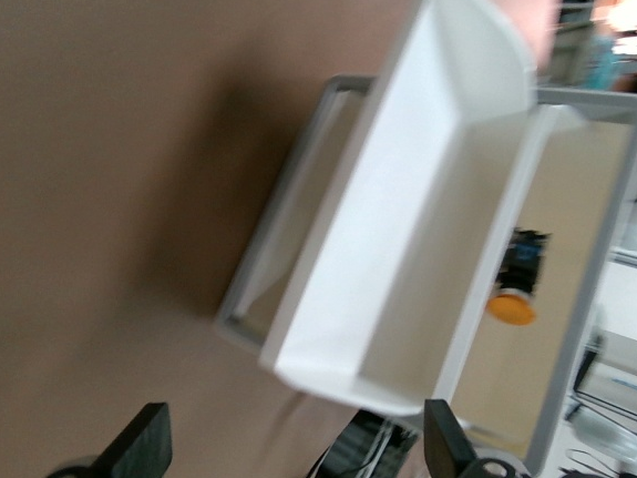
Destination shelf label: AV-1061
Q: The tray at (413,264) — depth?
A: About 35.5 cm
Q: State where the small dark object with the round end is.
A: It is inside the grey-rimmed container, next to the white bin.
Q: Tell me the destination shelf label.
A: The destination shelf label is AV-1061.
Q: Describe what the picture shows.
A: A tilted, blurry view shows a white open bin resting across a larger grey-rimmed container that holds a small dark object with an orange end, with black gripper fingers at the bottom edge.
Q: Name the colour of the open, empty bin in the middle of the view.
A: White
